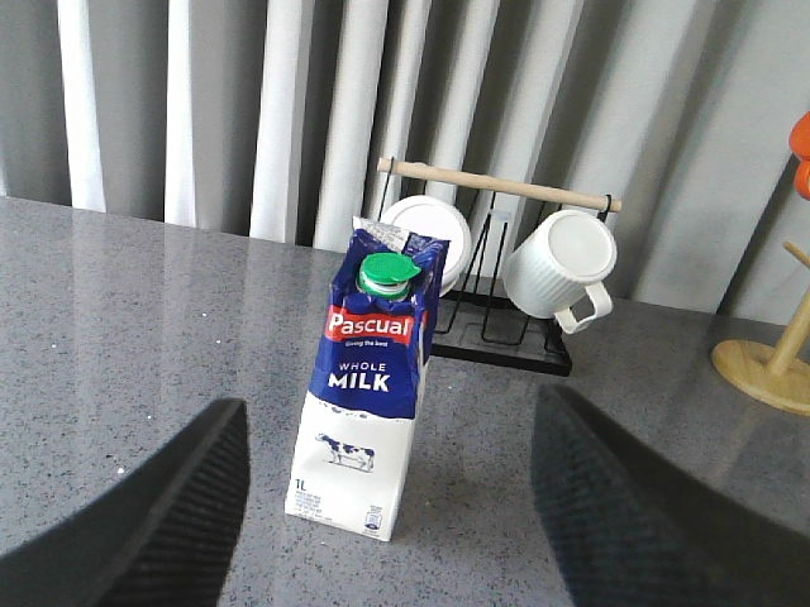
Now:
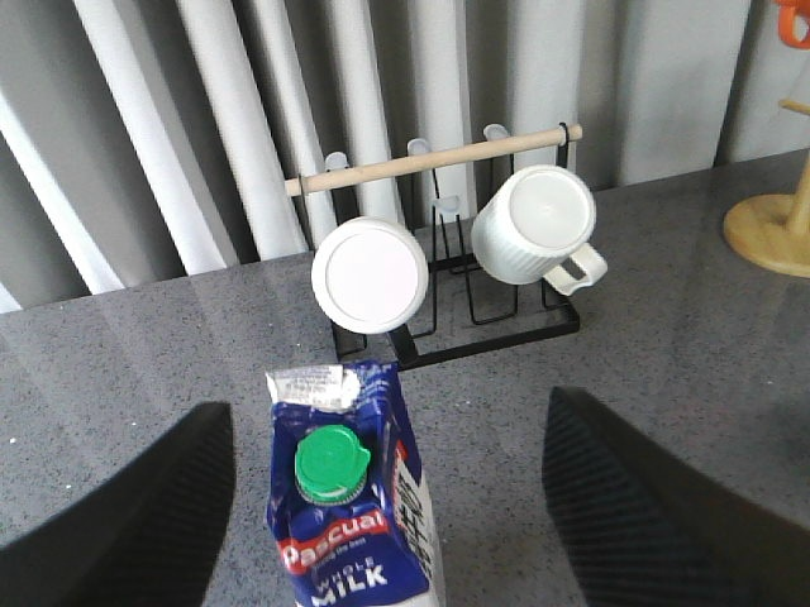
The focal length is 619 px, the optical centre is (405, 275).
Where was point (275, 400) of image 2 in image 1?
[358, 227]
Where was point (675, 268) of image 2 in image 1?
[662, 365]
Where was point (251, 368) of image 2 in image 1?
[284, 307]
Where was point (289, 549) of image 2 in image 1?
[337, 316]
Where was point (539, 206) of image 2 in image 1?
[573, 239]
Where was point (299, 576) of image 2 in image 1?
[334, 342]
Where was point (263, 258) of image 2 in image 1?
[317, 247]
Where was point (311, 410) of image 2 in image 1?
[381, 244]
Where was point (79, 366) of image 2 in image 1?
[141, 259]
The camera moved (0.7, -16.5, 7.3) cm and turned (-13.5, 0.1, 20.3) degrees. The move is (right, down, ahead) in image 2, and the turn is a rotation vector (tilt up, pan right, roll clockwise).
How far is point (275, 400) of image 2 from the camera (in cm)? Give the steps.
Same point in image 1: (358, 227)
Lens distortion: small
Corrected for the turn = (358, 227) rotated by (13.5, -0.1, -20.3) degrees = (314, 99)
Parallax in y = 99 − 400 = -301 px
Pixels from centre = 99 − 275 = -176 px
Depth = (focal length × move down − pixels from centre × move ahead) / parallax = (619 × (-16.5) − (-176) × 7.3) / (-301) = (-10213.5 − (-1284.8)) / (-301) = -8928.7 / (-301) = 29.7 cm
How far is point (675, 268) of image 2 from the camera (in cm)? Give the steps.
Same point in image 1: (662, 365)
Lens distortion: small
Corrected for the turn = (662, 365) rotated by (13.5, -0.1, -20.3) degrees = (653, 126)
Parallax in y = 126 − 268 = -142 px
Pixels from centre = 126 − 275 = -149 px
Depth = (focal length × move down − pixels from centre × move ahead) / parallax = (619 × (-16.5) − (-149) × 7.3) / (-142) = (-10213.5 − (-1087.7)) / (-142) = -9125.8 / (-142) = 64.3 cm
